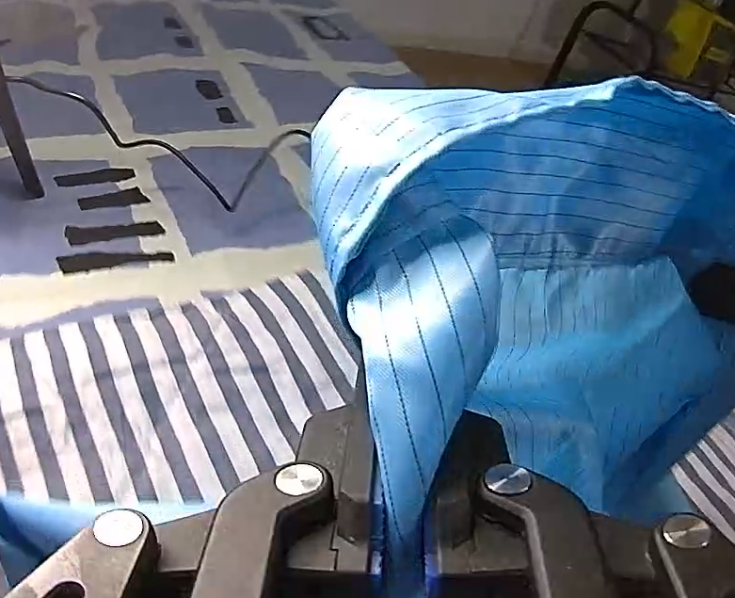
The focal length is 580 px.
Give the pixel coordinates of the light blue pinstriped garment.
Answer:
[548,227]

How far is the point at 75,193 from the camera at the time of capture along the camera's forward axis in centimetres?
38.4

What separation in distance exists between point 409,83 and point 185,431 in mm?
563

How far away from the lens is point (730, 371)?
16.4 centimetres

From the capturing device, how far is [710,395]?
0.541 feet

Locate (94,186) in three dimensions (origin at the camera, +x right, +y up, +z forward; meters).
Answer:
(-0.206, 0.078, 0.396)

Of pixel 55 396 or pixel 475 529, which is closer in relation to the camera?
pixel 475 529

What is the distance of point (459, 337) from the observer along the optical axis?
0.295 ft

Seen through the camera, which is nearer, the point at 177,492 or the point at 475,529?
the point at 475,529

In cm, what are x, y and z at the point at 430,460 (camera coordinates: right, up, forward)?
(0.9, -2.4, 8.3)

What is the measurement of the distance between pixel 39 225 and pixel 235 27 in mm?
442

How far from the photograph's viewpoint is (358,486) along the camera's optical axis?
81 mm

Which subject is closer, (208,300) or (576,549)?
(576,549)

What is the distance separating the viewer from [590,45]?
1894 millimetres

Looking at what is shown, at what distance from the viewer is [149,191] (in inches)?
16.32

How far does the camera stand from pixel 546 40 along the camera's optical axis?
80.84 inches

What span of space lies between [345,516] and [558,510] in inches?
1.15

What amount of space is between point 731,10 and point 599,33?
2.661 feet
